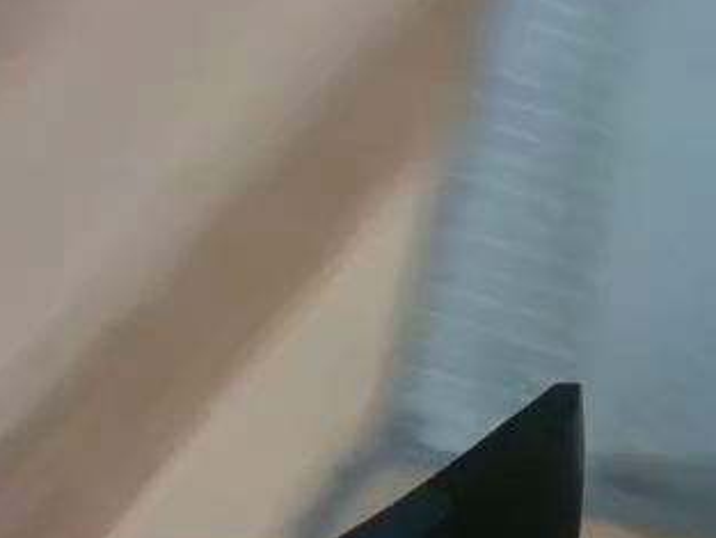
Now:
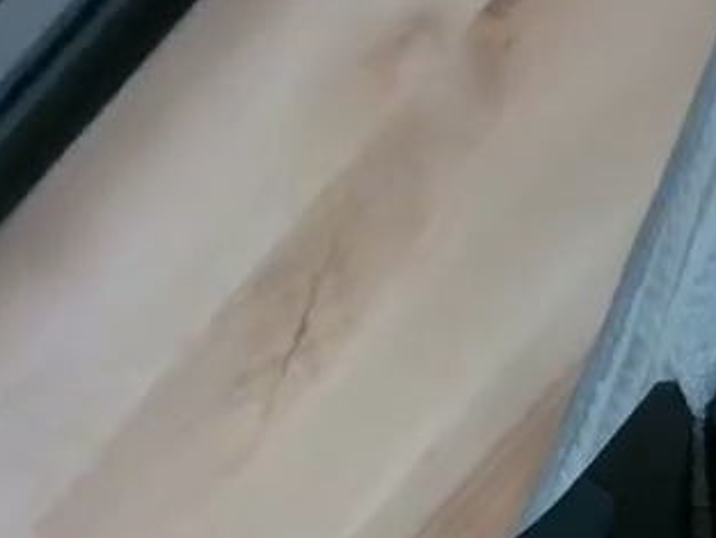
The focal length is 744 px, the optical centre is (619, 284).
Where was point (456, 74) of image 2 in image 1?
out of view
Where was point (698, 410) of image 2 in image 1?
on the gripper
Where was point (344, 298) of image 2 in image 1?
out of view
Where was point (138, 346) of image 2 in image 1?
out of view
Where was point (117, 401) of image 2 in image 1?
out of view
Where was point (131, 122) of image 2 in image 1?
out of view
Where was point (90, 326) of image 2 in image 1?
out of view
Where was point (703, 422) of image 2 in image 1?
on the gripper
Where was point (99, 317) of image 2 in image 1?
out of view
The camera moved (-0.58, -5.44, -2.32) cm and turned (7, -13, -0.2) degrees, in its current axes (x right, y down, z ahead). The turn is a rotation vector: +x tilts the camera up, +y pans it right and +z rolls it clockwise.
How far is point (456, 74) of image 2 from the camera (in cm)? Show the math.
Same point in image 1: out of view, so can't triangulate
Estimated depth ≈ 24.4 cm
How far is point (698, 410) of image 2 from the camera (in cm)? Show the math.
Same point in image 1: it moves with the camera, so can't triangulate
Estimated depth ≈ 9.4 cm
